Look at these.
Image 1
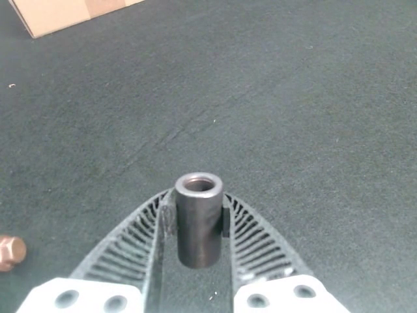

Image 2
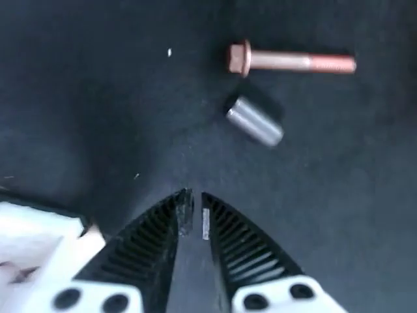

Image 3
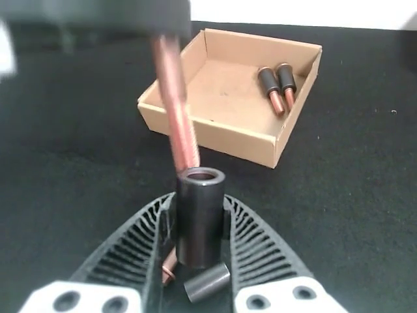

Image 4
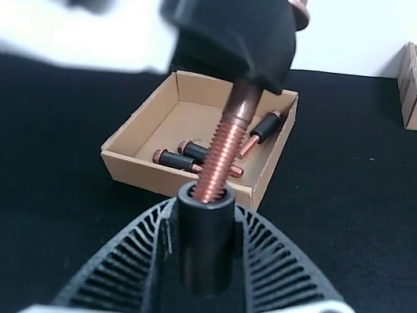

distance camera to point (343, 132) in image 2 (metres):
0.22
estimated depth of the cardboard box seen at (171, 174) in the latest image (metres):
0.32
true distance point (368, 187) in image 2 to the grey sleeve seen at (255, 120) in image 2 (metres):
0.11
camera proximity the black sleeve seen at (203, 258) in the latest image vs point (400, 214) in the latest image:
black sleeve seen at (203, 258) in the latest image
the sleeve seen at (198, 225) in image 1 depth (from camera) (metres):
0.12
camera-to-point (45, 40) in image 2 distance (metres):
0.17
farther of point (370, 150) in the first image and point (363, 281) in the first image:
point (370, 150) in the first image
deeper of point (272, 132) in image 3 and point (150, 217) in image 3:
point (272, 132) in image 3
